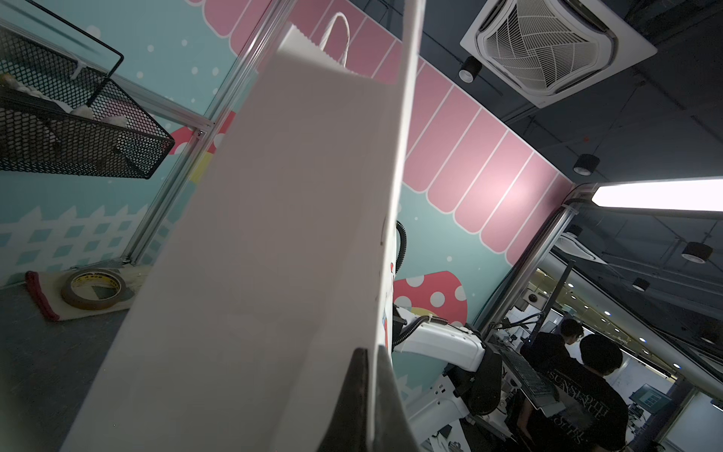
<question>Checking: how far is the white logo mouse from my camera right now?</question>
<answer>I don't see the white logo mouse anywhere in the frame.</answer>
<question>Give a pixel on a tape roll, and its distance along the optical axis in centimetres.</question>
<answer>column 93, row 289, 56 centimetres</answer>
